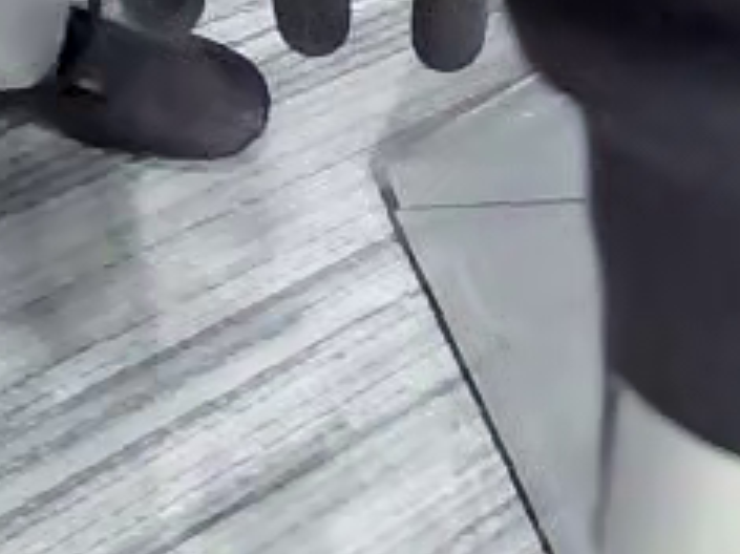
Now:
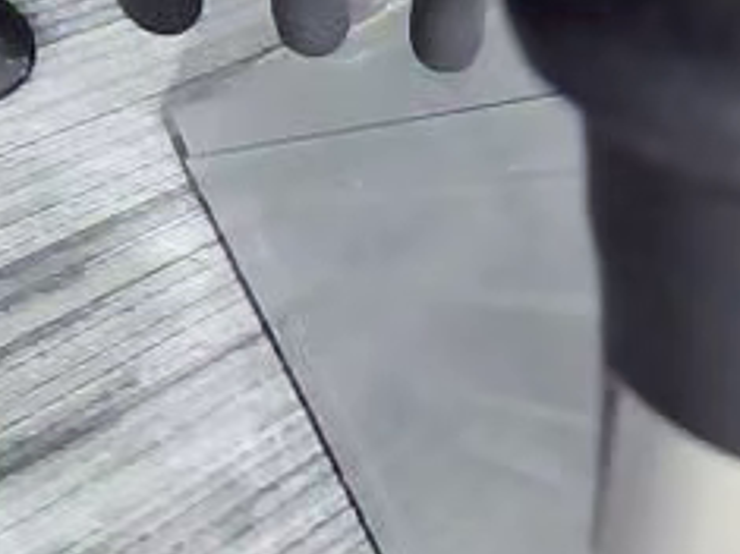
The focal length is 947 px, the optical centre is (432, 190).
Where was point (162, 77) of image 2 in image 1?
[371, 131]
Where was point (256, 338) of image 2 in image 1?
[456, 383]
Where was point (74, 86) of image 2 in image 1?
[295, 143]
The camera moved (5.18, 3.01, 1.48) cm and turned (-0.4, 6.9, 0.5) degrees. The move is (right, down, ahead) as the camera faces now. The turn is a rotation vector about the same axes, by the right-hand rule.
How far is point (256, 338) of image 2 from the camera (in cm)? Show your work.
In image 1: (456, 383)
Lens distortion: small
Without the rotation = (456, 383) rotated by (0.4, -6.9, -0.5) degrees = (343, 377)
Parallax in x = 343 − 256 = 87 px
Pixels from centre = 343 − 432 = -89 px
Depth = (focal length × move right − pixels from centre × move ahead) / parallax = (947 × 5.18 − (-89) × 1.48) / 87 = (4905.46 − (-131.72)) / 87 = 5037.18 / 87 = 57.9 cm
